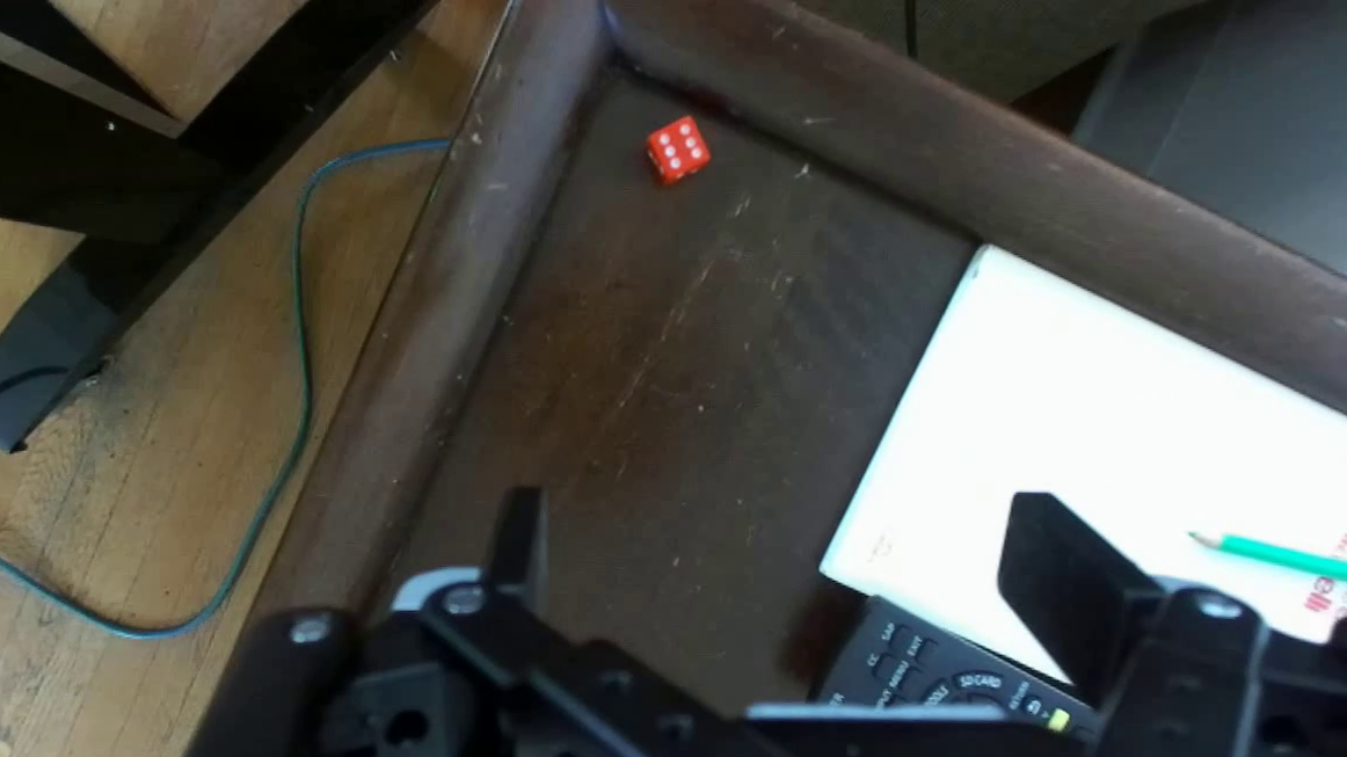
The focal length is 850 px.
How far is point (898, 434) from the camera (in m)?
0.294
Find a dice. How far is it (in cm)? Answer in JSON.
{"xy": [678, 150], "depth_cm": 27.0}
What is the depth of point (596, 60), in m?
0.265
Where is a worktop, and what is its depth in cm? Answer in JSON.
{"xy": [652, 384], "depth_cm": 29.0}
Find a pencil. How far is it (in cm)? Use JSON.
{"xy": [1271, 554], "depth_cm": 29.3}
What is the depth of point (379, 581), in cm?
28.8
